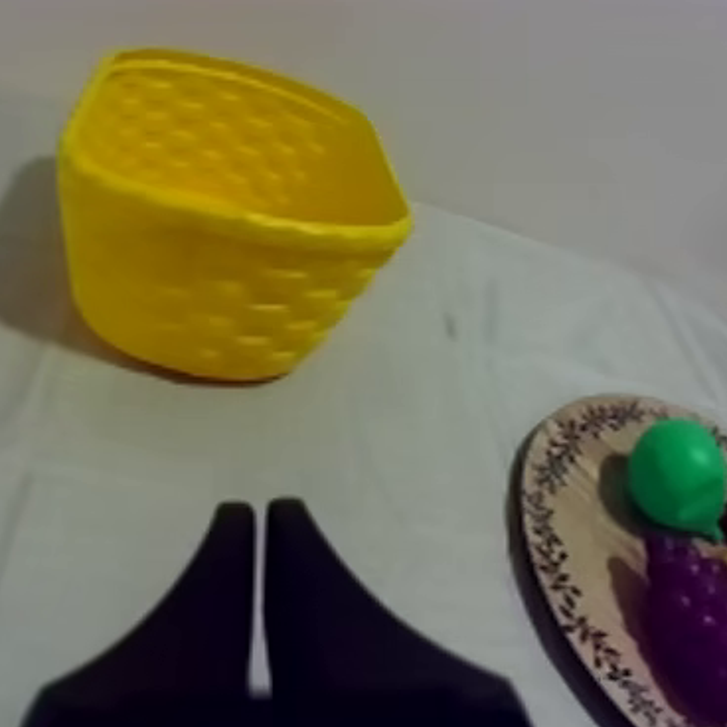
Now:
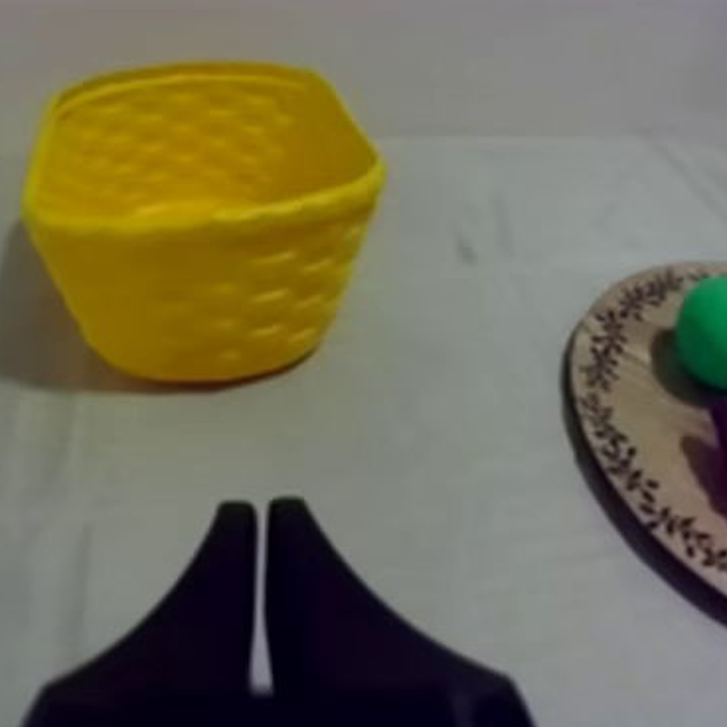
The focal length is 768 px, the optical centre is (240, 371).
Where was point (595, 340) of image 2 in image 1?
[552, 444]
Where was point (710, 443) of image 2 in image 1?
[635, 569]
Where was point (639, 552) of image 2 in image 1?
[548, 649]
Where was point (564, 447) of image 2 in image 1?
[500, 534]
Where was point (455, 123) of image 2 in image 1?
[469, 204]
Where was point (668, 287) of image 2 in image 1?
[629, 416]
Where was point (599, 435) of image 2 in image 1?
[537, 532]
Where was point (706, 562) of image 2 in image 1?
[610, 675]
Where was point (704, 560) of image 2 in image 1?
[608, 673]
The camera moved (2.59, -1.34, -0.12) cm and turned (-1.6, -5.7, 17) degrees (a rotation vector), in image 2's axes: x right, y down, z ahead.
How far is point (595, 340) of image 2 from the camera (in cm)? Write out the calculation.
Same point in image 1: (552, 444)
Lens distortion: too large to triangulate
Estimated depth ≈ 43.3 cm
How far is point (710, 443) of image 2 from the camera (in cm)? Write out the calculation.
Same point in image 1: (635, 569)
Lens distortion: too large to triangulate
Estimated depth ≈ 37.4 cm
